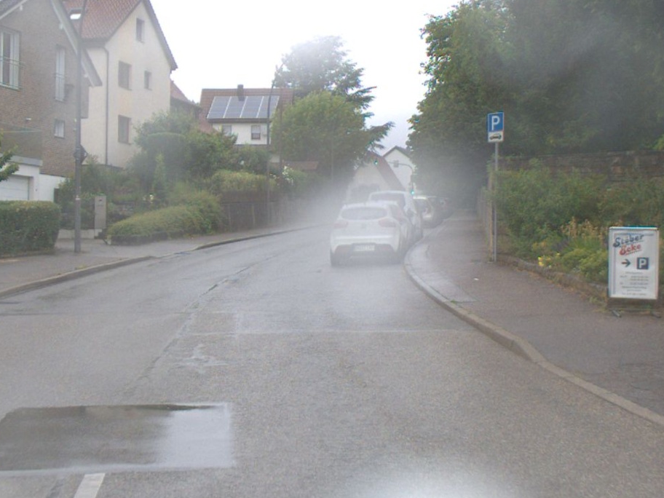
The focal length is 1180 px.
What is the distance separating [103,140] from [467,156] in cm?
2245

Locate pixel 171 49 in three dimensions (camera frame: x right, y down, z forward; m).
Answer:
(-9.42, -11.22, 68.85)

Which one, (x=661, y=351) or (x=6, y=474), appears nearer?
(x=6, y=474)

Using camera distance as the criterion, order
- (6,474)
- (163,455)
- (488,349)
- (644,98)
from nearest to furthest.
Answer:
(6,474) → (163,455) → (488,349) → (644,98)

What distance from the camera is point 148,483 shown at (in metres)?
6.79

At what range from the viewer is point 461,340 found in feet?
43.3

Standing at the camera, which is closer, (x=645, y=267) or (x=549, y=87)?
(x=645, y=267)

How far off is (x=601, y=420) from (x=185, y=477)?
10.3 ft

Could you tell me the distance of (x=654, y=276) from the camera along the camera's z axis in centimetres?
1531

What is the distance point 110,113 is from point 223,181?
35.0ft

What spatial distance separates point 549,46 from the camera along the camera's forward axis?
27.6m

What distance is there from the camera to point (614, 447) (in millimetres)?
7502

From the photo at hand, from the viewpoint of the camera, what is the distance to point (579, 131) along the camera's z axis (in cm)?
2855

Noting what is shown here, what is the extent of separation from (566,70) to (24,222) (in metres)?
15.9

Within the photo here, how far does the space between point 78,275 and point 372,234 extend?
7072mm

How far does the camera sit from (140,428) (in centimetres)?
837

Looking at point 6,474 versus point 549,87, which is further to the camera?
point 549,87

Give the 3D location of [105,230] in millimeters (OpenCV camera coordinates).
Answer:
(-9038, -715, 46903)

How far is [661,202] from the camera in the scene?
2239 cm

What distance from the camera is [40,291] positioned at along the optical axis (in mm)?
21110

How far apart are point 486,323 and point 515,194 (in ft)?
33.9

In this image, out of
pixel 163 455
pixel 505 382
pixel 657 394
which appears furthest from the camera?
pixel 505 382

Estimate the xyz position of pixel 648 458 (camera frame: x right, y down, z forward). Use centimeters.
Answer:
(191, 121, 714)
